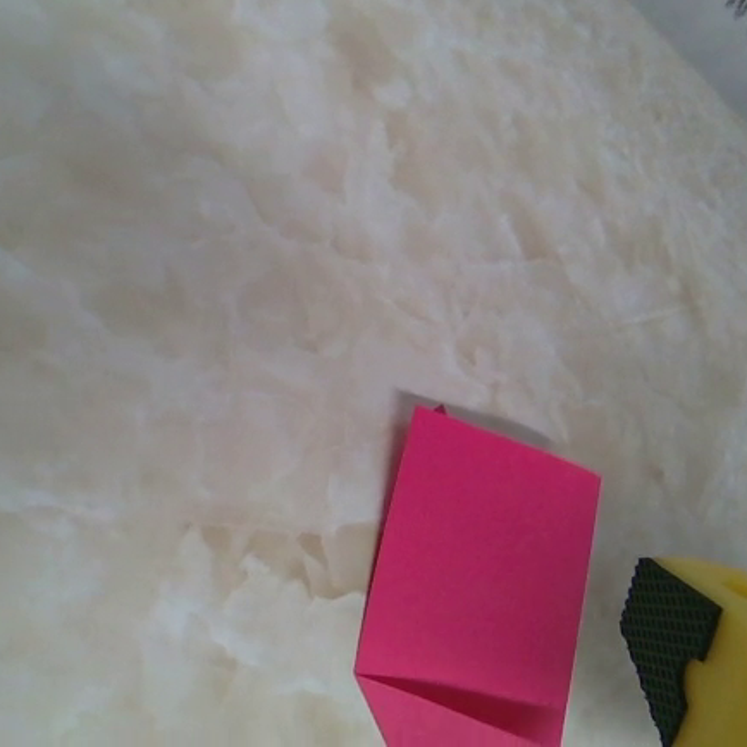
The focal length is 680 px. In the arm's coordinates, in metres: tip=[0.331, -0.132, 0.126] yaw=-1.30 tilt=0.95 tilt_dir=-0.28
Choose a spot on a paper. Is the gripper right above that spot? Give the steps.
Paper: at (470, 625)
Spot straight below the gripper: (43, 570)
Gap right in the picture: about 0.156 m
Gap up in the picture: about -0.020 m
Picture right, in the arm's axes = (cos(yaw), sin(yaw)) = (cos(-1.30), sin(-1.30)) = (0.267, -0.964)
Picture up, in the arm's axes = (-sin(yaw), cos(yaw)) = (0.964, 0.267)
Move = gap right * picture right + gap up * picture up = 0.156 * (0.267, -0.964) + (-0.020) * (0.964, 0.267) = (0.022, -0.156) m
Target = tip + move = (0.331, -0.132) + (0.022, -0.156) = (0.353, -0.288) m
Distance to move = sqrt(0.022^2 + (-0.156)^2) = 0.158 m
Lined up (within 0.02 m)? 0.158 >= 0.02, so no
